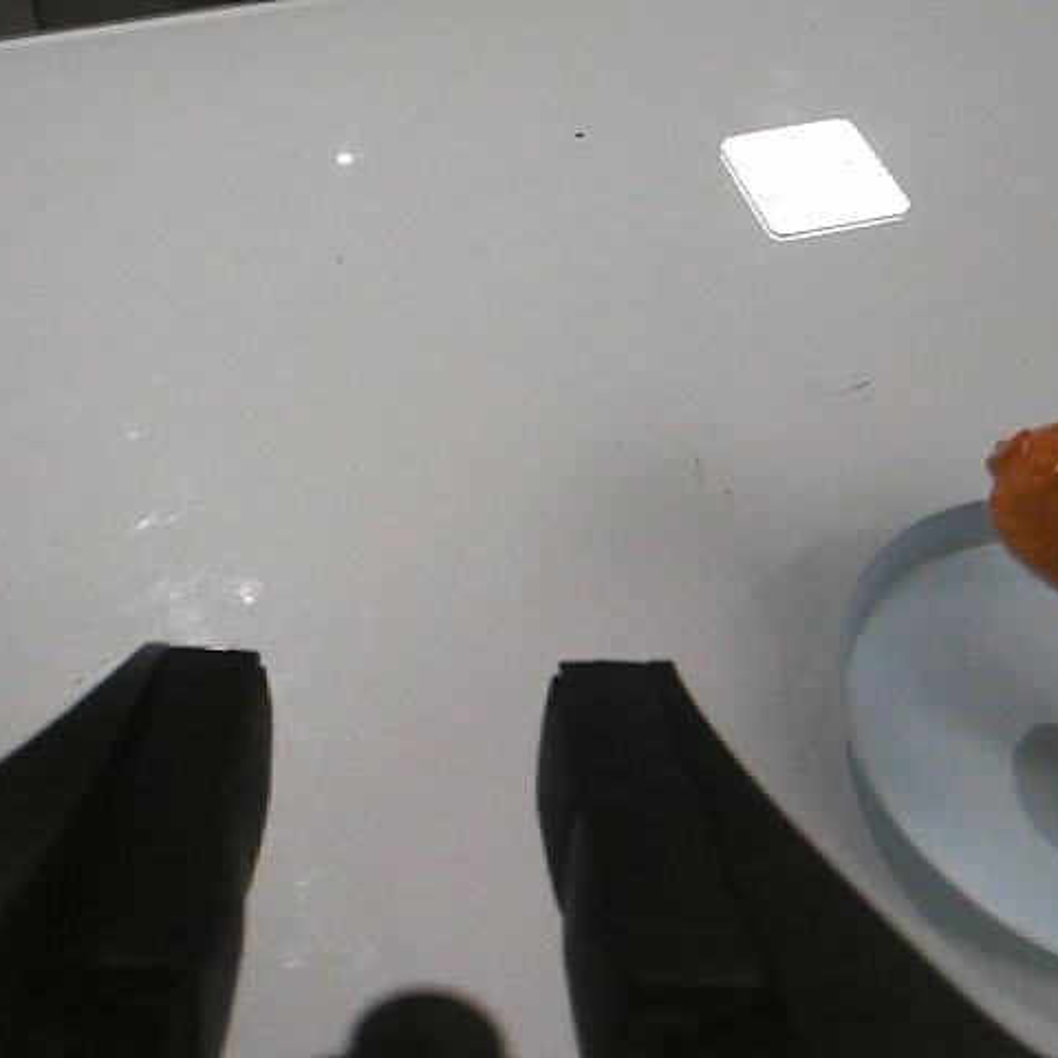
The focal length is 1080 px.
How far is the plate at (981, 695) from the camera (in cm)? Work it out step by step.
True size ≈ 15.7 cm
Edge pixels: (981, 505), (981, 907)
Apparent size = 907 − 505 = 402 px
Distance = focal length × true size / apparent size = 1080 × 15.7 / 402 = 42.2 cm
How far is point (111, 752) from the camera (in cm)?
9.3
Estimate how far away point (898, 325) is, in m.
0.530
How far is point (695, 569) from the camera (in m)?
0.449
